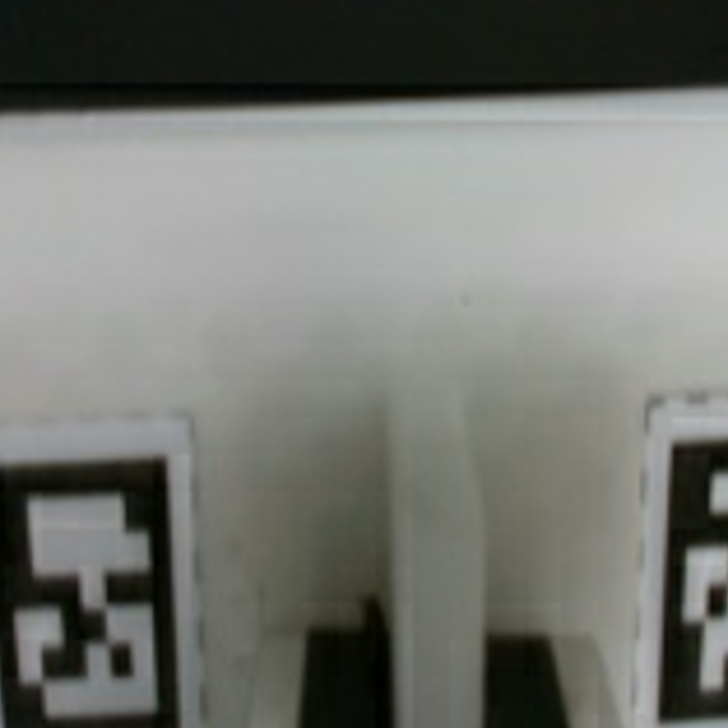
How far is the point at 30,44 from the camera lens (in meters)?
0.12

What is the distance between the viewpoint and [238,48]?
126 mm

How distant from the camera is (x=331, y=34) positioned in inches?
4.94

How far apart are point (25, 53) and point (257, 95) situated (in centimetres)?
3.9

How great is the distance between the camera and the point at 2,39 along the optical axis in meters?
0.12

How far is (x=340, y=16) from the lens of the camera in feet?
0.41

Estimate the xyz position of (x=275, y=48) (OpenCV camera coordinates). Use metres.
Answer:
(-0.015, -0.031, 0.126)

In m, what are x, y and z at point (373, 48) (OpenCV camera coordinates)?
(0.002, -0.031, 0.126)

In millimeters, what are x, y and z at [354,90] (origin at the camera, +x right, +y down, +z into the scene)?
(-2, -27, 129)

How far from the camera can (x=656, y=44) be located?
126mm

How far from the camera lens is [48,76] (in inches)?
4.98

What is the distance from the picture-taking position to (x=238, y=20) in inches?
4.91

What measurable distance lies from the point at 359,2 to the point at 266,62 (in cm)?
1.7

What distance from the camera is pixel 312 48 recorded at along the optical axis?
12.6cm
